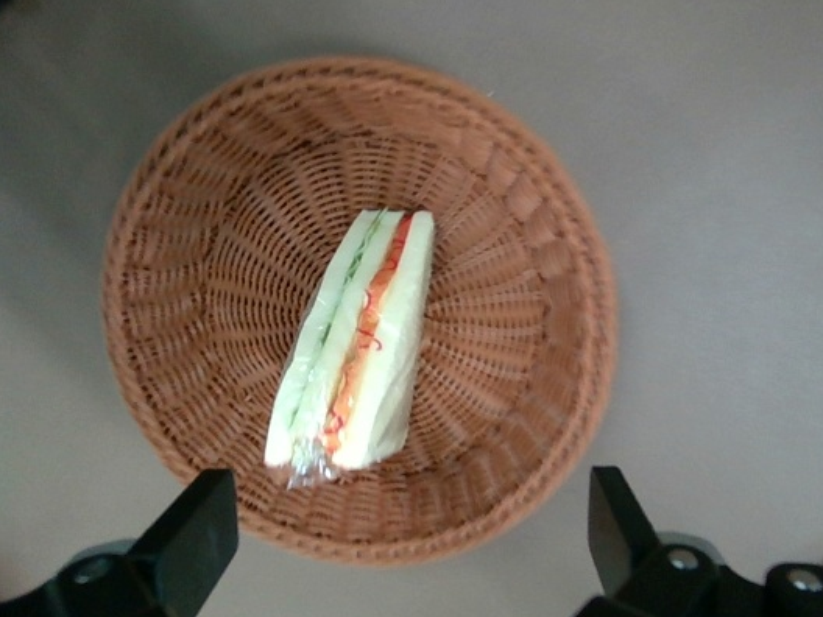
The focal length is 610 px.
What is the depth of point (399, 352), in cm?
30.4
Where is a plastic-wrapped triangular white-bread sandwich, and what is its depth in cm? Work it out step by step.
Position in the image: (346, 388)
Edge pixels: (297, 339), (416, 357)
Apparent span = √((416 - 297)² + (357 - 339)²) = 120 px
Physical span ≈ 6.1 cm
Distance = focal length · physical span / apparent span = 610 · 6.1 / 120 = 31.0 cm
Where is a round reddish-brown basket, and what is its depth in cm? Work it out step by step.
Position in the image: (239, 208)
Edge pixels: (105, 310), (614, 310)
Apparent span = 614 - 105 = 509 px
Physical span ≈ 28.6 cm
Distance = focal length · physical span / apparent span = 610 · 28.6 / 509 = 34.3 cm
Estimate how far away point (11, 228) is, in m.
0.397
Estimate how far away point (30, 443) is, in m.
0.423
